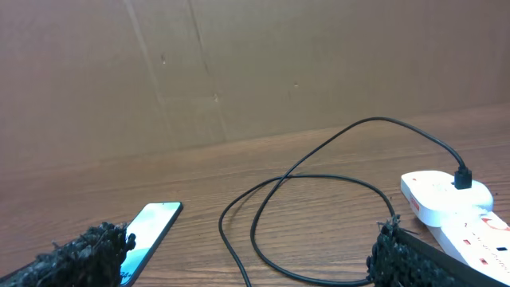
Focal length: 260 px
how far till the fingertips are even with the phone
(Unit: inches) Reply in plain English. It's 9.5 inches.
what sideways move puts the gripper in line with the phone in inches? Reply in plain English. About 6.5 inches to the left.
